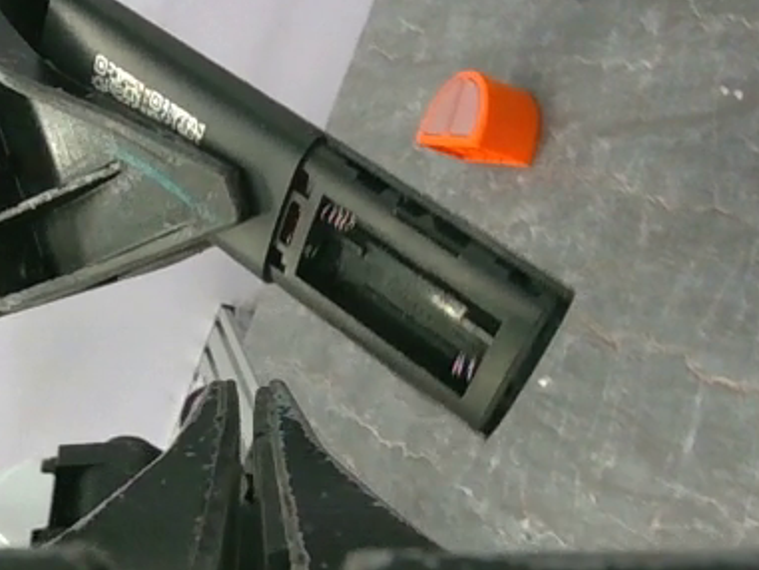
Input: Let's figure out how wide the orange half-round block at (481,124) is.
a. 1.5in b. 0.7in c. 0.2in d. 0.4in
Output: a
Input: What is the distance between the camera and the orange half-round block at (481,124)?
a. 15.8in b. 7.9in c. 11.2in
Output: a
